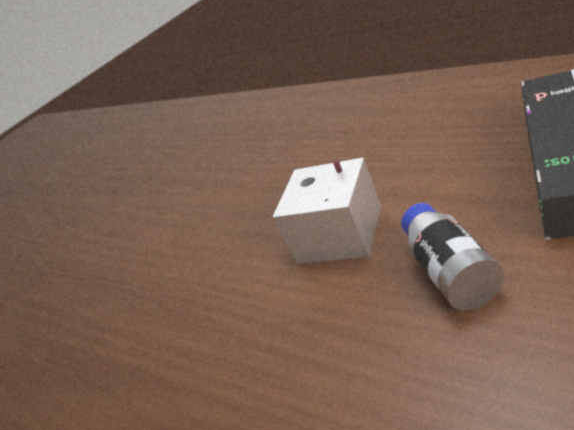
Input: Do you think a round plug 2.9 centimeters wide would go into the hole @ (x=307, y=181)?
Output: No
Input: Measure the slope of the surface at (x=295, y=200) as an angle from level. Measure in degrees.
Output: 0°
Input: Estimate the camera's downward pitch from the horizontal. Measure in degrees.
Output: 32°
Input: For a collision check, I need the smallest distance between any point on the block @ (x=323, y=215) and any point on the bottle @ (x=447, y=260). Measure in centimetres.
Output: 3.4 centimeters
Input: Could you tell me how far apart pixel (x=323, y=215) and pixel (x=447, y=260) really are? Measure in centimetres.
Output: 11.6 centimeters
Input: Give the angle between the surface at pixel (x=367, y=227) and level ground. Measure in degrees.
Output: 90°
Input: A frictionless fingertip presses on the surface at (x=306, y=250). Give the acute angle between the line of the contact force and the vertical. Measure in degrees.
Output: 90°
